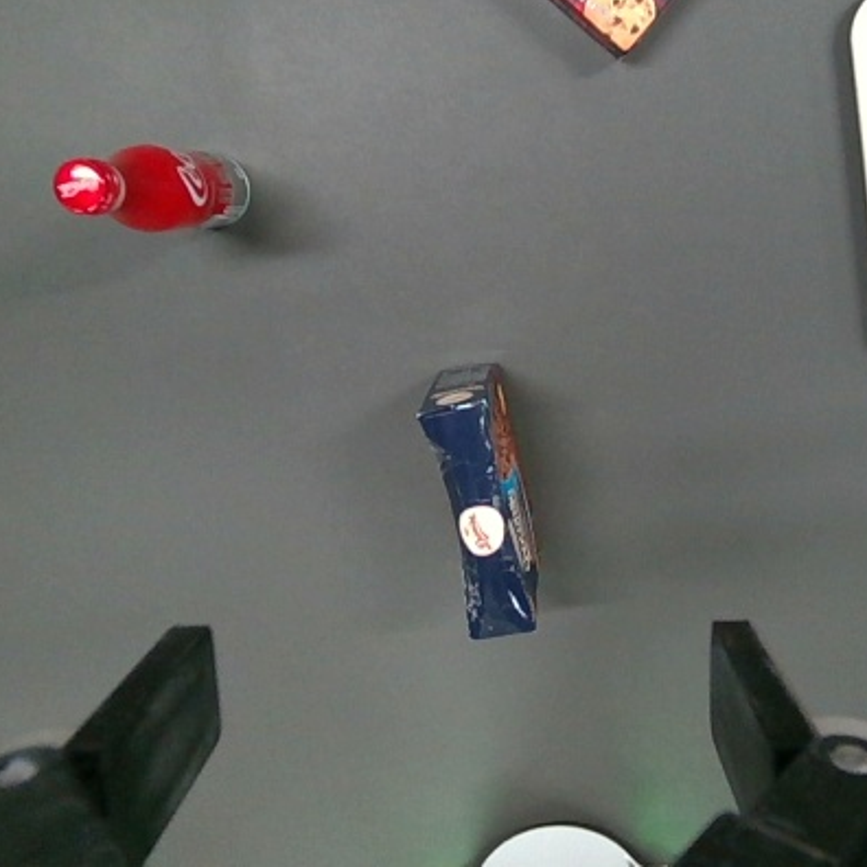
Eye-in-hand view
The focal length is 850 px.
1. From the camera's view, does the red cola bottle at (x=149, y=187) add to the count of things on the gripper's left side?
Yes.
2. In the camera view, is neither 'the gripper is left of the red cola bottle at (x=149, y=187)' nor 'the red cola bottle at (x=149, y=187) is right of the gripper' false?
No.
